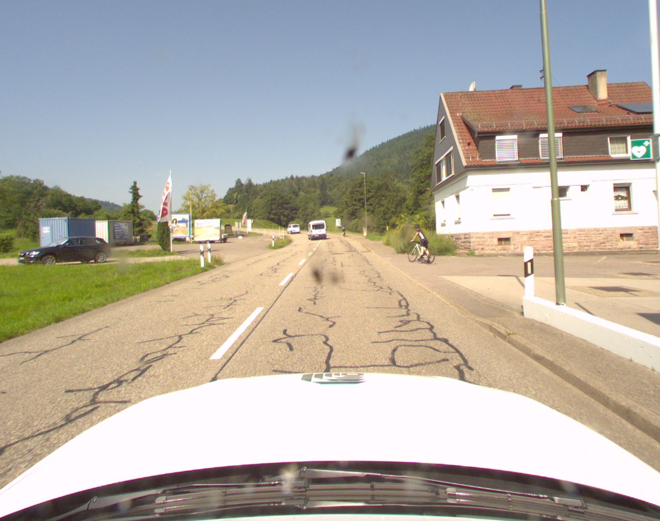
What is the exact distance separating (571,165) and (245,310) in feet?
68.5

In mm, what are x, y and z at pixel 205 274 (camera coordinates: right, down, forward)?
(-4618, 465, 14252)

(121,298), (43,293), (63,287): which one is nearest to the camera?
(121,298)

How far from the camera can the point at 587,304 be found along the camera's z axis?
7.48m

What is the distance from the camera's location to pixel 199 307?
7.85 meters

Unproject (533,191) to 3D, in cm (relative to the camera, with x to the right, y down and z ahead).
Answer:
(1123, -383, 2101)

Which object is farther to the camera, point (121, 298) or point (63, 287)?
point (63, 287)

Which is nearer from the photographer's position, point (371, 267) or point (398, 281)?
point (398, 281)

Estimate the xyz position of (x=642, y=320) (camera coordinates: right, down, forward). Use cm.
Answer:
(496, 92, 623)

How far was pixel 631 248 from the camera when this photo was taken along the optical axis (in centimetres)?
2082

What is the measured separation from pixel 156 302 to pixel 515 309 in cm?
756

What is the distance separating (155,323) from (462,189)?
19854mm

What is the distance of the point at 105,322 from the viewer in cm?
715

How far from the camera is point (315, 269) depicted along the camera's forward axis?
13789mm

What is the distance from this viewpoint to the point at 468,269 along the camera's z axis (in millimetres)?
13834

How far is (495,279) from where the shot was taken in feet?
35.5

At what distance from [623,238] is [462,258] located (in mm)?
10125

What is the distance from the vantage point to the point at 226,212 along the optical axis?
74.9m

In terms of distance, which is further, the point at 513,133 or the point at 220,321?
the point at 513,133

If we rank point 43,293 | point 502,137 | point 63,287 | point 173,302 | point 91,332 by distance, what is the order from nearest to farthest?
point 91,332 < point 173,302 < point 43,293 < point 63,287 < point 502,137

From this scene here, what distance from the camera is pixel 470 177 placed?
21.1 metres

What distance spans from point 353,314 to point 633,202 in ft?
71.7

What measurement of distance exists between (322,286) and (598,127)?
19582mm
